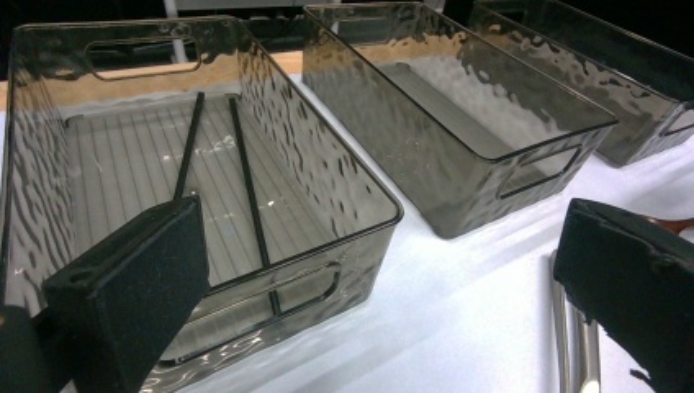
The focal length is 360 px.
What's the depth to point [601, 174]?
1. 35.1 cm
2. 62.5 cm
1
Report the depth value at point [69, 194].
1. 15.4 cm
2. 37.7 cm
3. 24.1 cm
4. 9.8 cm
3
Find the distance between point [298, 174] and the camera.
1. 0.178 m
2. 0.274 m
2
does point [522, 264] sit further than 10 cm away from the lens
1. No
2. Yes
2
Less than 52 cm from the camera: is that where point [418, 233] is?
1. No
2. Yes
2
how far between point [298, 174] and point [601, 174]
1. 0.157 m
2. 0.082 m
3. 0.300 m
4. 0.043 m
3
